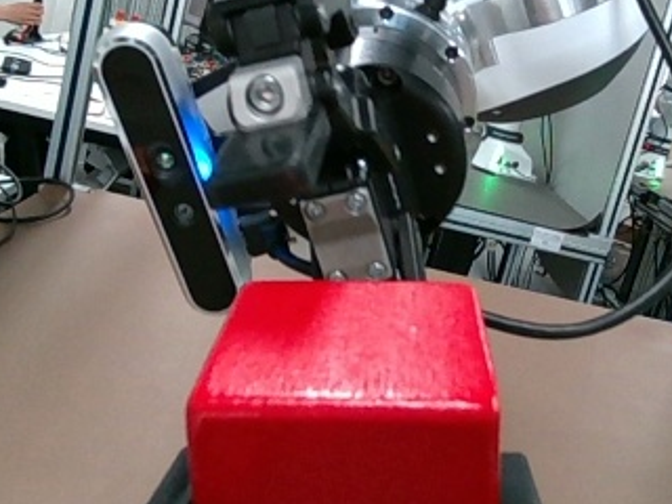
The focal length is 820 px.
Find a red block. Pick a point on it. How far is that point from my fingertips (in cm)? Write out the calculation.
Where the fingertips would meet: at (352, 493), depth ≈ 16.4 cm
Red block: at (343, 408), depth ≈ 12.5 cm
Forward = object depth - fingertip depth = 12.5 - 16.4 = -3.9 cm
Right of the fingertips ≈ 0.1 cm
Down from the fingertips ≈ -2.8 cm
Straight-line distance = √(forward² + right² + down²) = √((-3.9)² + 0.1² + (-2.8)²) = 4.8 cm
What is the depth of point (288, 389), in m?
0.129
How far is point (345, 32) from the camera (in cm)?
28.9
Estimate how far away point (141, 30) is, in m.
0.236
